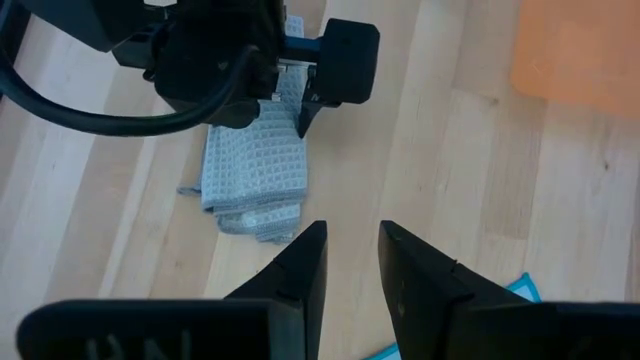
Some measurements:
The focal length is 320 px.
> Give the depth of the spot at (15, 238) relative to the camera. I need it in mm. No need to be exact.
Approx. 297mm.
> How far into the scene is the spot at (299, 139), counting from the camera in mm? No need to be exact.
Approx. 303mm.
> distance from camera to the spot at (88, 239) in mm? No need to be exact.
Approx. 297mm.
